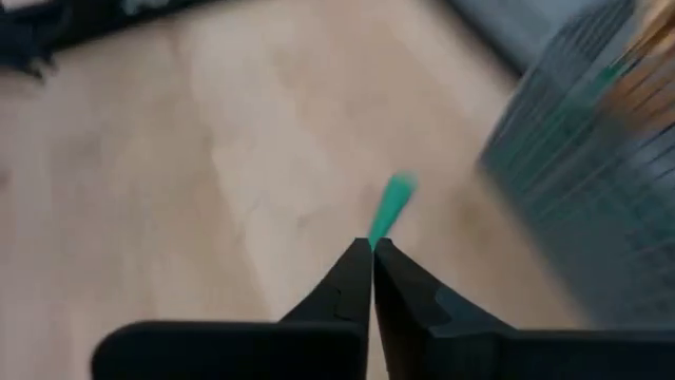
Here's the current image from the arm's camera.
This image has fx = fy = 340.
Looking at the spot at pixel (654, 124) and the teal handle at (392, 206), the camera sits closer to the spot at pixel (654, 124).
Along the camera's viewing axis, the spot at pixel (595, 212) is 0.193 metres out.
In camera coordinates, the spot at pixel (186, 70) has a depth of 0.381 metres.
The Euclidean distance from the spot at pixel (654, 124) to the teal handle at (392, 206) measures 0.178 metres.
Between the spot at pixel (446, 362) and the spot at pixel (406, 249), the one more in the foreground is the spot at pixel (446, 362).
The spot at pixel (493, 183) is at a depth of 0.296 metres.
